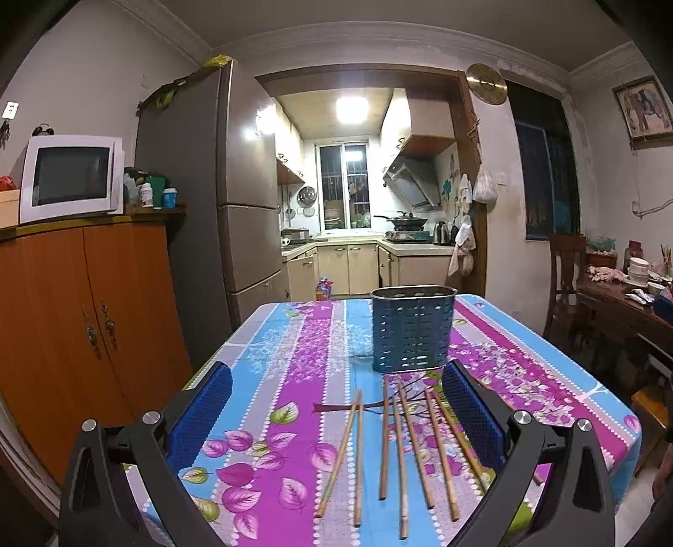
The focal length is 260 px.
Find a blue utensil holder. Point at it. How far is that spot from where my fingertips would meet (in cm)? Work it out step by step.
Where the fingertips would meet: pixel (335, 354), depth ≈ 13.1 cm
Blue utensil holder: pixel (412, 318), depth ≈ 40.8 cm
Forward = object depth − fingertip depth = 40.8 − 13.1 = 27.7 cm
Right of the fingertips ≈ 12.5 cm
Down from the fingertips ≈ 1.7 cm
Straight-line distance = √(forward² + right² + down²) = √(27.7² + 12.5² + 1.7²) = 30.4 cm
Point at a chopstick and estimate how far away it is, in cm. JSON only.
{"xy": [431, 409], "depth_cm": 32.6}
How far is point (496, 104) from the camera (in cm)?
122.4
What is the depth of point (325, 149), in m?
3.476
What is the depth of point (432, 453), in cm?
24.9
